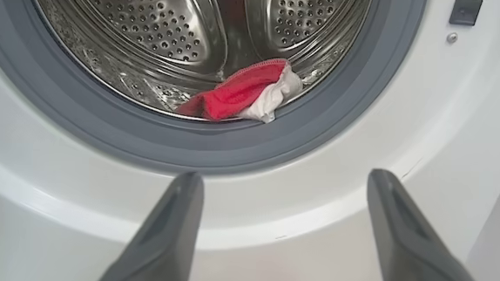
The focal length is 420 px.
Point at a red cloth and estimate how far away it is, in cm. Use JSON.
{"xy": [219, 103], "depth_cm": 43.9}
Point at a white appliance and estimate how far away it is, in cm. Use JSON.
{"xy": [45, 155], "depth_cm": 37.2}
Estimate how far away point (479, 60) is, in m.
0.37
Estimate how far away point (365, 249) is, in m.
0.47
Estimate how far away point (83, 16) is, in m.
0.67
